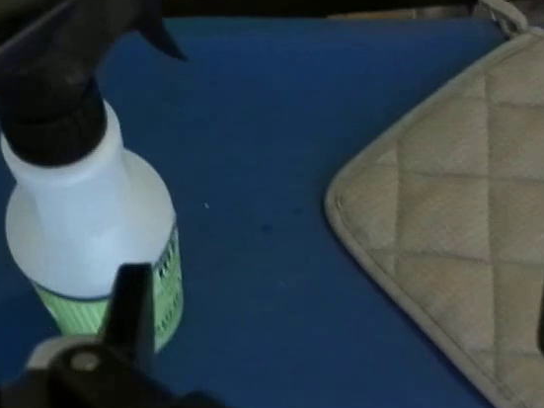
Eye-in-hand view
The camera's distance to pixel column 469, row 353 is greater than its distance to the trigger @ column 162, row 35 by 0.180 metres.
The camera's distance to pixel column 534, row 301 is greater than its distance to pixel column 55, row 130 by 0.195 metres.
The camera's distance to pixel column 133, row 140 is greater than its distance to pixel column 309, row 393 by 0.060 metres.
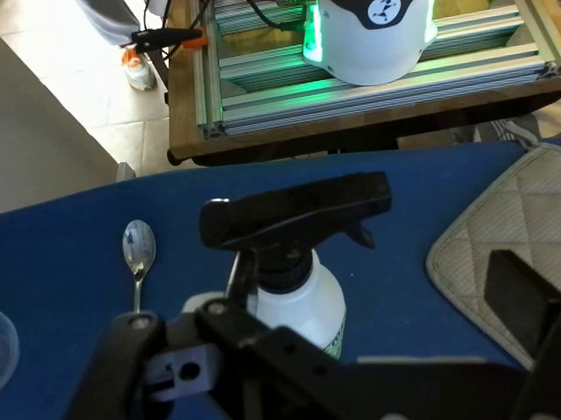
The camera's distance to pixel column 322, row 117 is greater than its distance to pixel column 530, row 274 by 0.490 metres.
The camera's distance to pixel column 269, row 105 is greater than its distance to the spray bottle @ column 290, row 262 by 0.415 metres.
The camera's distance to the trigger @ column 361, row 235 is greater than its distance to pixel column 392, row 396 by 0.123 metres.
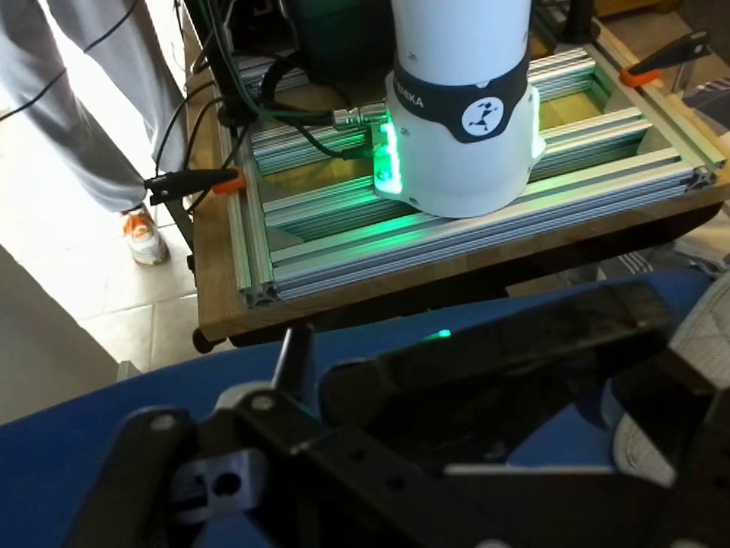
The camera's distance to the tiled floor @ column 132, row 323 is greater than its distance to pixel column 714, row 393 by 1.601 metres.
